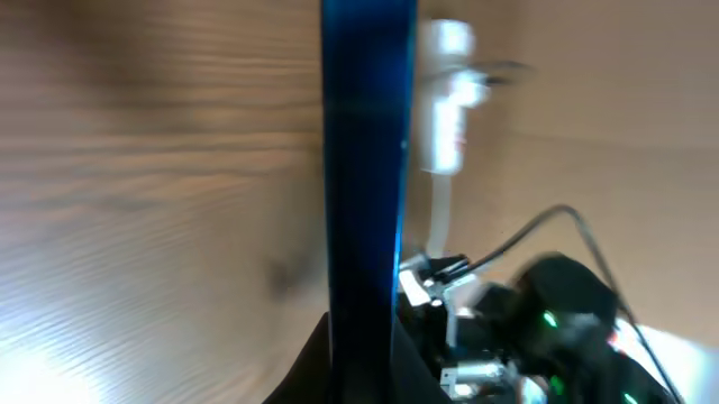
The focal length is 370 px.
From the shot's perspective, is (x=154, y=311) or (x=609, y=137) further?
(x=609, y=137)

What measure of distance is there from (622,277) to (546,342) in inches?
27.46

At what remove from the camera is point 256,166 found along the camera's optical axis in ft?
0.951

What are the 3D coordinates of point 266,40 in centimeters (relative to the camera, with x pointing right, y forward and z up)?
(-7.2, 27.4, 12.2)

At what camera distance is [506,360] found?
0.977 ft

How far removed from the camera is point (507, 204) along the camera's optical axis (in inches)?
36.40

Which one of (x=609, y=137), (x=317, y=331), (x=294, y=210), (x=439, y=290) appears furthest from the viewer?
(x=609, y=137)

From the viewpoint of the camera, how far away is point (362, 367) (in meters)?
0.066

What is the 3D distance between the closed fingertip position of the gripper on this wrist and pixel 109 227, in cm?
18.8

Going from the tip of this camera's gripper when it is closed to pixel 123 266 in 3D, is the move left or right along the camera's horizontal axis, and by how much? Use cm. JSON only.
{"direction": "left", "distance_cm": 14.5}

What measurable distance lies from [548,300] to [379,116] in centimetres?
26.0

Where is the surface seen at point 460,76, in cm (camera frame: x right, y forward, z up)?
(12.3, 45.9, 15.9)

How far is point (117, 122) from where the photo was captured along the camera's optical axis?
0.670 ft

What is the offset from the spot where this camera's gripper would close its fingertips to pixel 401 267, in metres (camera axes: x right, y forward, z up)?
(0.031, 0.183, -0.016)

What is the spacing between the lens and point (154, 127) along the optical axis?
0.221 m

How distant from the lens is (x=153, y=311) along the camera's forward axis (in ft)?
0.793

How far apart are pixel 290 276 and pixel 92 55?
225mm

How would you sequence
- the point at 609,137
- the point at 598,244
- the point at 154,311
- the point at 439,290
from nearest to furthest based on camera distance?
the point at 154,311 → the point at 439,290 → the point at 609,137 → the point at 598,244

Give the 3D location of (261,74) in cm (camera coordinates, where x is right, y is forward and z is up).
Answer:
(-7.7, 27.6, 9.7)

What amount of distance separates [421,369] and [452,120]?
1.602ft

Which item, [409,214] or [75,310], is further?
[409,214]

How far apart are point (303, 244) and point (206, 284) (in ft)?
0.338

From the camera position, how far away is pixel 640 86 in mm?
699

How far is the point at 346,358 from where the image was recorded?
65 millimetres

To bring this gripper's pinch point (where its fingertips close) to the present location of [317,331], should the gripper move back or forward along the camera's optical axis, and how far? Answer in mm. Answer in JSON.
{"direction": "back", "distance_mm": 17}

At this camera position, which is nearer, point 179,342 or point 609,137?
point 179,342
